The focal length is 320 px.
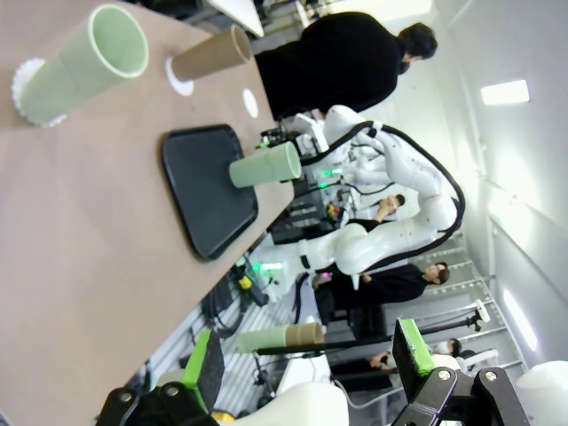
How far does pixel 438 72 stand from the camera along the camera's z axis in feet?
13.837

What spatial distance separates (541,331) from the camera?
7.743 feet

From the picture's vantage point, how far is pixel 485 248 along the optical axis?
12.616 ft

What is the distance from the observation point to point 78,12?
1.209 feet

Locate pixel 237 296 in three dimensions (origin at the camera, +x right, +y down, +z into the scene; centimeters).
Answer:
(-14.3, 24.7, 99.3)

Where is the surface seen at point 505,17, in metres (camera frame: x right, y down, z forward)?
(2.038, -1.842, 2.027)

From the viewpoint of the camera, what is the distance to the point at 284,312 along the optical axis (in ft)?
4.281

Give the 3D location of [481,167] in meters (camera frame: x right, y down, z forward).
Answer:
(2.544, -0.653, 3.587)

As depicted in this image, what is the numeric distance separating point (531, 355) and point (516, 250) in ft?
3.887

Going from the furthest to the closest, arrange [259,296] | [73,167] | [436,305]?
[436,305] → [259,296] → [73,167]

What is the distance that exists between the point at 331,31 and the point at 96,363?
1280 millimetres

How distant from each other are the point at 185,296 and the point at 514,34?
3.214m

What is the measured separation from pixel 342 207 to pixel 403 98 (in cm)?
286.9

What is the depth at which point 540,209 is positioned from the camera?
235.1 centimetres

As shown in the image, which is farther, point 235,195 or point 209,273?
point 235,195

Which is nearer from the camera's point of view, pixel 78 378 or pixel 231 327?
pixel 78 378

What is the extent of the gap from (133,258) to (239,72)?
0.759 metres

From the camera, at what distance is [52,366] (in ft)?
0.888

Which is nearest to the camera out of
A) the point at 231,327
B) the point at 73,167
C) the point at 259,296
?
the point at 73,167

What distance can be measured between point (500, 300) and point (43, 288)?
4.320 m

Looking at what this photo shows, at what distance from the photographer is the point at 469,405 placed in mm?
77

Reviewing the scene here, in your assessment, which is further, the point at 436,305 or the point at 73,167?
the point at 436,305

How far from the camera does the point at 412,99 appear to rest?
4602 mm
